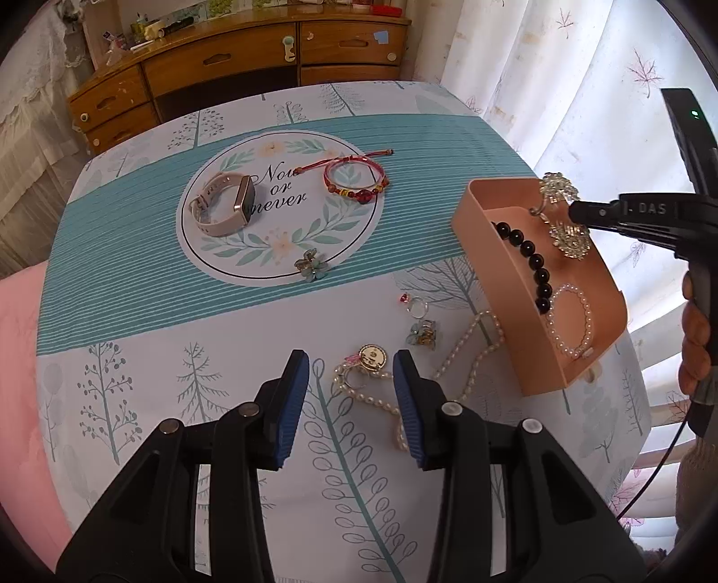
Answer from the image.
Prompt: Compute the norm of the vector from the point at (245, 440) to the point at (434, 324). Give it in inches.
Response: Best guess: 5.9 inches.

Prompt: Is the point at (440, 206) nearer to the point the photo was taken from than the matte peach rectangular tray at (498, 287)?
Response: no

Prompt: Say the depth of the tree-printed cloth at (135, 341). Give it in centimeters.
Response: About 17.1 centimeters from the camera.

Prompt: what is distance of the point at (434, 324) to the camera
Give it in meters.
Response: The camera is 0.184 meters from the point at (434, 324).

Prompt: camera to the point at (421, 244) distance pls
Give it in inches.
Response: Its depth is about 9.0 inches.

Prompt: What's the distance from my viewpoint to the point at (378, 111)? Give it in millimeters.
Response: Close to 330 millimeters.

